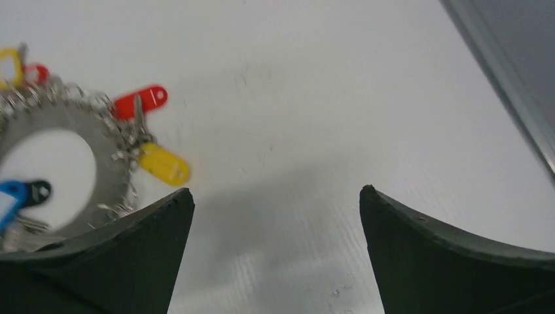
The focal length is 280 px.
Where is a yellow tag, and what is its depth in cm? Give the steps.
Pixel: (160, 163)
Opposite edges: (142, 152), (186, 178)
Span in pixels = sqrt((186 - 142)^2 + (178 - 152)^2) = 51 px
Actual span: about 4.0 cm
Depth = focal length * actual span / span in pixels = 280 * 4.0 / 51 = 22.0 cm
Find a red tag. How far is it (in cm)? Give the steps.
Pixel: (35, 71)
Opposite edges: (24, 73), (48, 73)
Span in pixels = 48 - 24 = 24 px
Actual span: about 2.1 cm
Depth = focal length * actual span / span in pixels = 280 * 2.1 / 24 = 24.5 cm
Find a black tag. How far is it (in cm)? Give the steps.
Pixel: (39, 188)
Opposite edges: (36, 180), (36, 205)
Span in pixels = 205 - 180 = 25 px
Actual span: about 1.9 cm
Depth = focal length * actual span / span in pixels = 280 * 1.9 / 25 = 21.3 cm
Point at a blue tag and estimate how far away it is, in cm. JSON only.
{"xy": [12, 188], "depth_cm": 21.8}
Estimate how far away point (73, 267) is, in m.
0.062
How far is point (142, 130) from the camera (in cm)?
22.5
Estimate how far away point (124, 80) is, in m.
0.242
